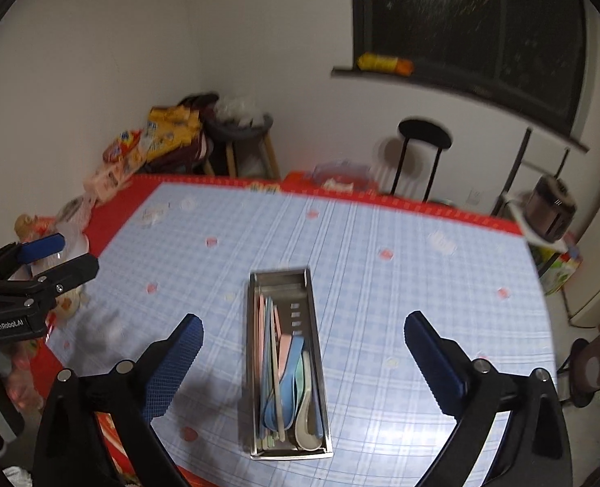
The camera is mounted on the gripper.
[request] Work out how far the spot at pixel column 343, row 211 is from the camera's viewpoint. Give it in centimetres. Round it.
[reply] ~55 centimetres
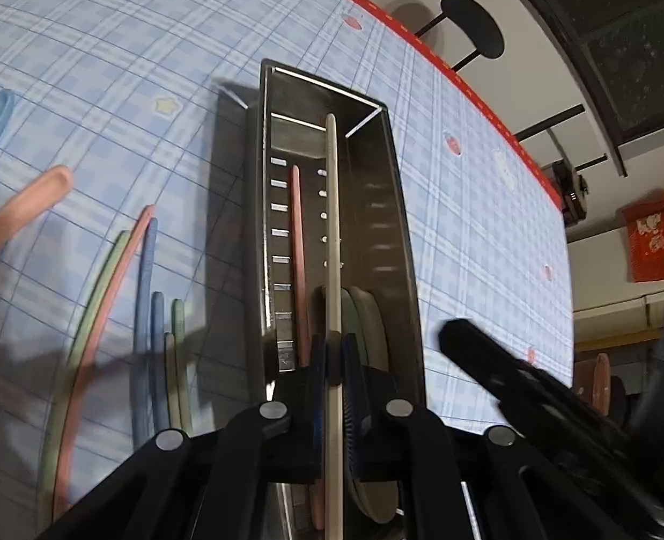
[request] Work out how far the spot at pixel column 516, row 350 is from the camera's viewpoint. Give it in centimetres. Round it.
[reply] ~33 centimetres
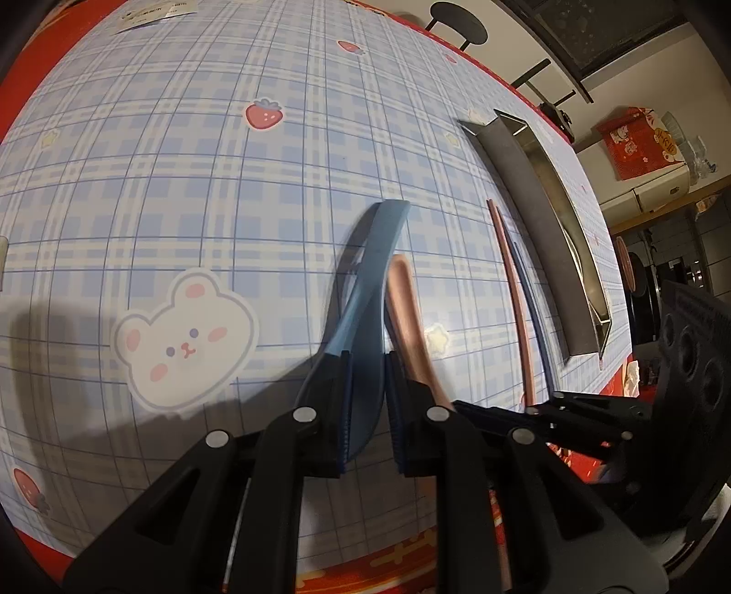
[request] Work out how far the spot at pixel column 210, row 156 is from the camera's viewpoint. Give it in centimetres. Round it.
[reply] ~12 centimetres
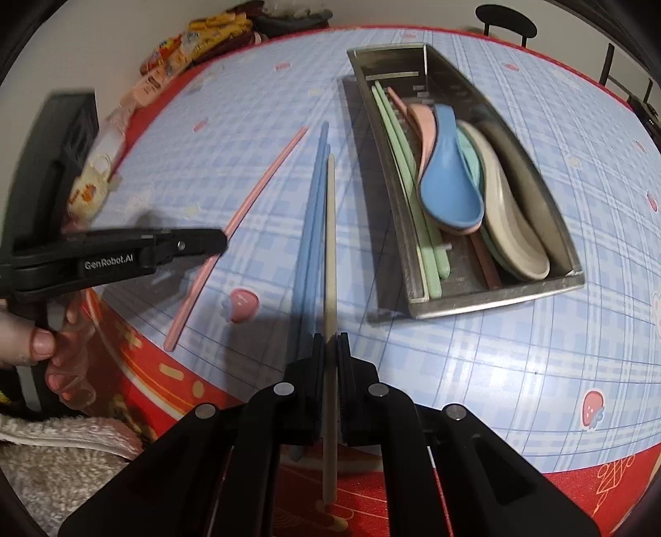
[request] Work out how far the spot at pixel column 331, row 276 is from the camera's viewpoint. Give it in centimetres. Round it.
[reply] ~15 centimetres
